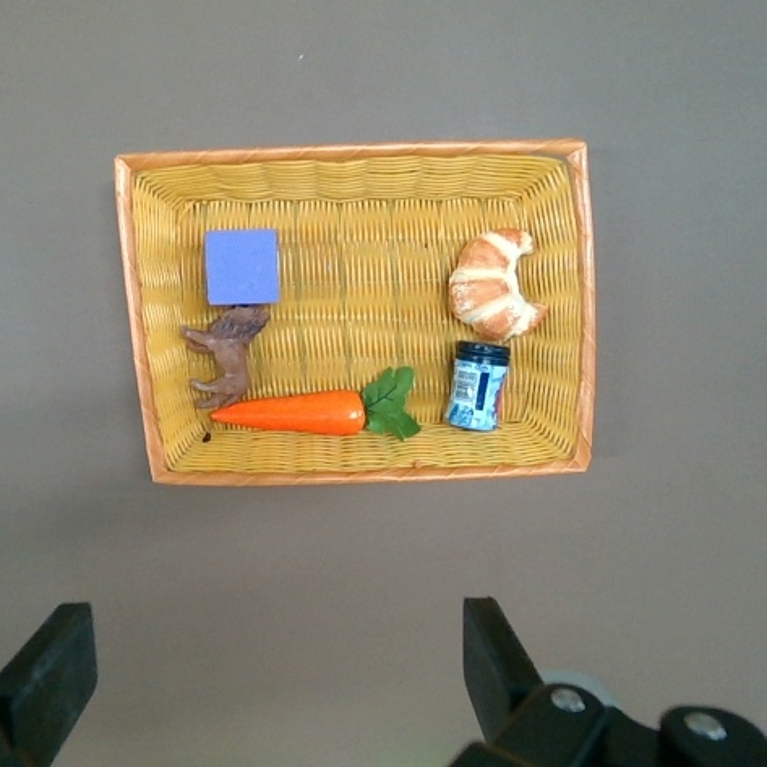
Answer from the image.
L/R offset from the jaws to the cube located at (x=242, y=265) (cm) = 5 to the left
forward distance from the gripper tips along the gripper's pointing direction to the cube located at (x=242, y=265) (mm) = 384
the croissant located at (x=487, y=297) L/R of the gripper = right
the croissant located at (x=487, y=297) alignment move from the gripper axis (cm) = 16 to the right; 9 up
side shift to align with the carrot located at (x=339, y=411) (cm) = 3 to the right
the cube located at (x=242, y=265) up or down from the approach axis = up
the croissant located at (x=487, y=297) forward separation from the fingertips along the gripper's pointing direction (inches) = 16
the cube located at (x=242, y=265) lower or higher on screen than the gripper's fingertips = higher
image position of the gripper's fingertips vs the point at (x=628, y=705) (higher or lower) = higher
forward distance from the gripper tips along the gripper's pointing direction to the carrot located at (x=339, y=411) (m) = 0.42
